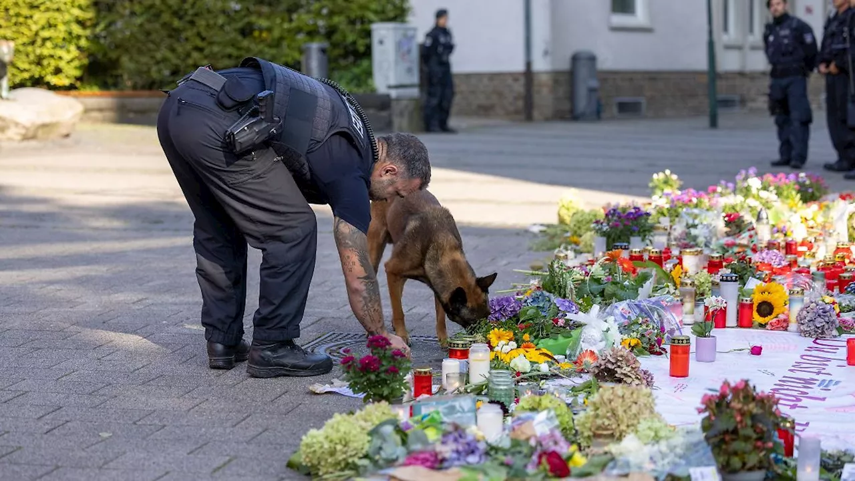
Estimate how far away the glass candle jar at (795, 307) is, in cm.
656.2
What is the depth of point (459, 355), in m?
5.523
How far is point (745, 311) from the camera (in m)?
6.703
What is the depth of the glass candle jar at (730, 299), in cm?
671.5
